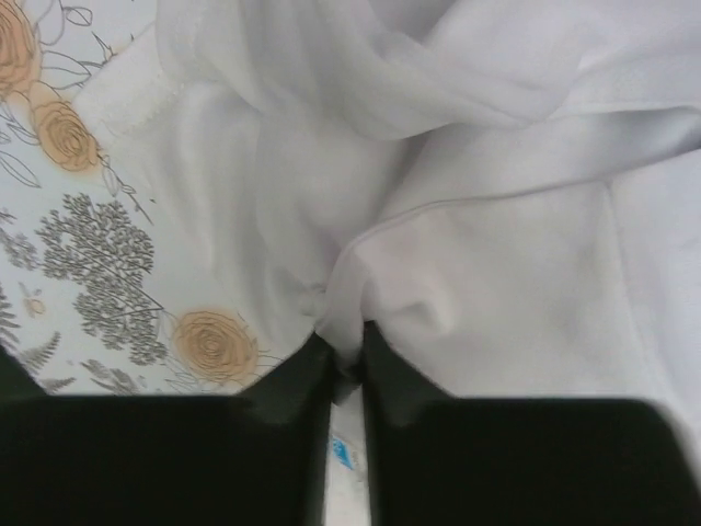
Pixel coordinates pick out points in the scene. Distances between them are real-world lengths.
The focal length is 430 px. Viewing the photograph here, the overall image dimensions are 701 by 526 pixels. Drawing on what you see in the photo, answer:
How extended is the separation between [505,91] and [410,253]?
0.054 meters

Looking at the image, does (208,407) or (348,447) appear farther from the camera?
(348,447)

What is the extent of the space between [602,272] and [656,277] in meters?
0.016

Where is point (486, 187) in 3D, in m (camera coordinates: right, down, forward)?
(0.041, -0.024, 0.128)

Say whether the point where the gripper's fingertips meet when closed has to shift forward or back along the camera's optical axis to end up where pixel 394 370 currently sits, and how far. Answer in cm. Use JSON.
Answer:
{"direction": "back", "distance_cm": 5.6}

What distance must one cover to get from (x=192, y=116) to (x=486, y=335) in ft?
0.417

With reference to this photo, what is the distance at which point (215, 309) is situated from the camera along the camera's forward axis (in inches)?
7.52

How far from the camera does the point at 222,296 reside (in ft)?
0.615

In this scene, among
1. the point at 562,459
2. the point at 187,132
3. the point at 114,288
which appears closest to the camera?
the point at 562,459

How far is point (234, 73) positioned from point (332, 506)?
0.710ft

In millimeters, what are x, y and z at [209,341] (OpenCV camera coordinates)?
(-65, 34, 199)

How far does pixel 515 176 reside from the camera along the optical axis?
0.126m

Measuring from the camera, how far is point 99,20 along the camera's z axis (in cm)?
14.8

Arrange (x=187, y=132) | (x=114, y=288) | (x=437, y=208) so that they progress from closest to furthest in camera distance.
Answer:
(x=437, y=208), (x=187, y=132), (x=114, y=288)

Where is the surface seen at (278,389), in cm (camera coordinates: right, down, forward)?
(-1.4, 2.3, 8.2)

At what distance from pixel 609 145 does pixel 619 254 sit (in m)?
0.032

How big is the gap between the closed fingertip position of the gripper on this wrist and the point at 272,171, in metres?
0.059

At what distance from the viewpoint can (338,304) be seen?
5.18 inches

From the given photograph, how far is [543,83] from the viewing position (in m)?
0.115

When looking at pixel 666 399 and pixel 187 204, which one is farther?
pixel 187 204

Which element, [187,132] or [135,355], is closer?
[187,132]

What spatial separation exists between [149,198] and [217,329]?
0.064 meters

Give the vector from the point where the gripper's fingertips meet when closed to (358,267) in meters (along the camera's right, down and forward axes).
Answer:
(0.004, -0.019, -0.012)

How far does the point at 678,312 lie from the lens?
0.130m

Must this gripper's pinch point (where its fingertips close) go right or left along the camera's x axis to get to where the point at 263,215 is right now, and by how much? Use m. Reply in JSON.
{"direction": "left", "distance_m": 0.031}

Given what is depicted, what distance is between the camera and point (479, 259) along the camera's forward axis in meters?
0.135

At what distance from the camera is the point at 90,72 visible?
15.6 centimetres
